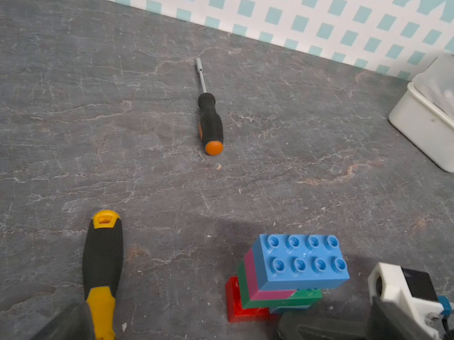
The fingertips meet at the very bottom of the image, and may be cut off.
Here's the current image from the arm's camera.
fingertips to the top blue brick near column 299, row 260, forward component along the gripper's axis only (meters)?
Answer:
0.098 m.
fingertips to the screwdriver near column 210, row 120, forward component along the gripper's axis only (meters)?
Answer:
0.293 m.
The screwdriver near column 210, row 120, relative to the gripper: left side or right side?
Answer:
Left.
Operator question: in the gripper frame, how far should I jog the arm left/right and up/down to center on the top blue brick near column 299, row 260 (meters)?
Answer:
0.054 m to the right / 0.072 m down.
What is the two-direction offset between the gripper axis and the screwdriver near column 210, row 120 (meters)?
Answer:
0.018 m to the left / 0.043 m down.
